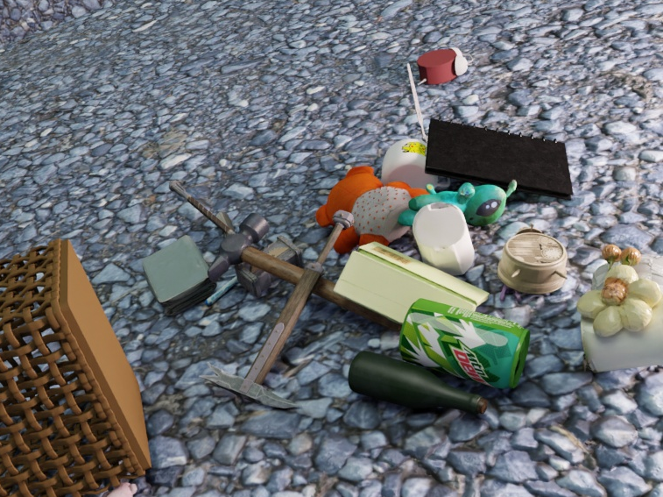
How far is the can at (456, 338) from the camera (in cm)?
99.0
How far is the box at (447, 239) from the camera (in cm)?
113.4
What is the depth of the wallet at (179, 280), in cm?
130.8
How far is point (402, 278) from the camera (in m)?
1.07
